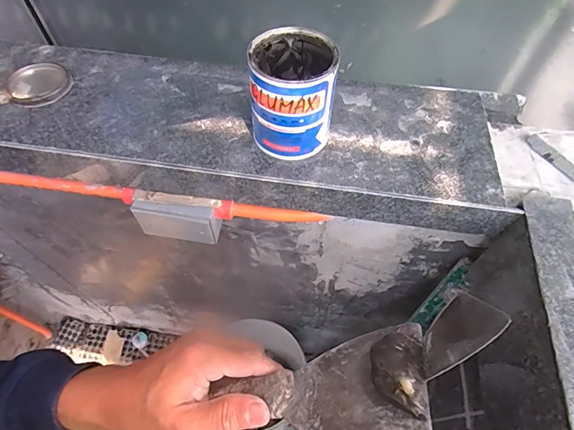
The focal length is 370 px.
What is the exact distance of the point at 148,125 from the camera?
1.682 feet

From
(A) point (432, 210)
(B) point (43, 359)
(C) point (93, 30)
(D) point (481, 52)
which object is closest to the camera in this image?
(B) point (43, 359)

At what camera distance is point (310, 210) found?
513 millimetres

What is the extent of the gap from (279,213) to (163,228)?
18.2 centimetres

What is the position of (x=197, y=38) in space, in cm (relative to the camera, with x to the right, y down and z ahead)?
(-18.9, -37.3, 77.6)

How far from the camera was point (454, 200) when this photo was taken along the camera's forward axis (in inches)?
17.58

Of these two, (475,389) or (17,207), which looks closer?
(475,389)

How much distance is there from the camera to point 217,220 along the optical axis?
0.549 meters

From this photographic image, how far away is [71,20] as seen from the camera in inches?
32.46

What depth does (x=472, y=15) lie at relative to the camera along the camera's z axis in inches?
25.41

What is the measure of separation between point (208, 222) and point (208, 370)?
294mm

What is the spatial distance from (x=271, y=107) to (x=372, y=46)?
1.396 ft

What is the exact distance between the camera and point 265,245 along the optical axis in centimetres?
67.4

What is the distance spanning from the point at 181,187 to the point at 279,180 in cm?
14.7

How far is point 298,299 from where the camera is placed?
0.908 metres

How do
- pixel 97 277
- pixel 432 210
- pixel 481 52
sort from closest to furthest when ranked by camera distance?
pixel 432 210, pixel 481 52, pixel 97 277

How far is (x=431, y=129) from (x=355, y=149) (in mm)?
116

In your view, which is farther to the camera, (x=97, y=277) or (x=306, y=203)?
(x=97, y=277)

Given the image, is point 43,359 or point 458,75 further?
point 458,75

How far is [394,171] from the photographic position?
1.542 feet

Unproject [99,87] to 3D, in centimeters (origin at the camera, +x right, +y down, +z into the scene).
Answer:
(-28.3, -19.3, 55.5)

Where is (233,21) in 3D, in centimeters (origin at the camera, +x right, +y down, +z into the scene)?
(-10.7, -38.5, 72.9)

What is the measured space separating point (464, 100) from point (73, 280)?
1095mm
